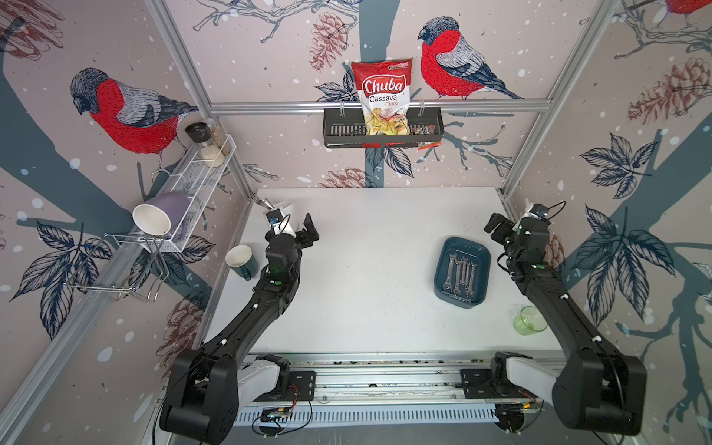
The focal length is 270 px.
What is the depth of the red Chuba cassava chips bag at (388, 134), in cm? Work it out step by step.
Edge pixels: (367, 134), (410, 134)
Actual span: about 14.1 cm
Span in the image = 410 - 367 = 43 px
Depth = focal length * actual span / span in the image = 270 * 14.1 / 43 = 88.5 cm
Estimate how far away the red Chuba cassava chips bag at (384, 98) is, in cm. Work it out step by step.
Edge pixels: (359, 100), (410, 95)
Actual span: about 16.0 cm
Span in the image = sqrt((410 - 359)^2 + (100 - 95)^2) = 51 px
Depth = focal length * actual span / span in the image = 270 * 16.0 / 51 = 84.7 cm
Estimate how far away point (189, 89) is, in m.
0.876
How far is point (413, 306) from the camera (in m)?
0.895
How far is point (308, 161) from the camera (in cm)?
116.9
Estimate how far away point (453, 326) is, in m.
0.854
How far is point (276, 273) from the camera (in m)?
0.641
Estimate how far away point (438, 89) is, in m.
0.948
